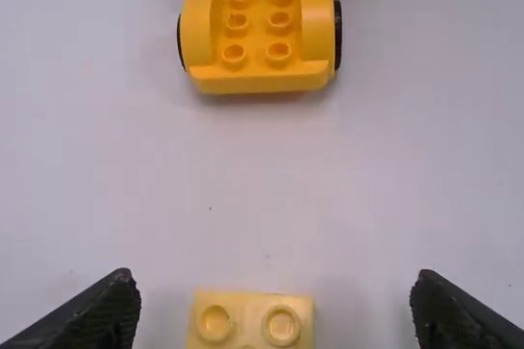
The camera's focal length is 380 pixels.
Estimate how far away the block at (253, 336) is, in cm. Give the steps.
Physical size ≈ 3.2 cm
Edge pixels: (187, 336), (313, 336)
Size in pixels = 313 − 187 = 126 px
Depth = focal length × physical size ÷ size in pixels = 380 × 3.2 ÷ 126 = 9.7 cm
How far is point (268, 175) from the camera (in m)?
0.136
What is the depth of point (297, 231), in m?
0.125
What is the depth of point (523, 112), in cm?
13.7
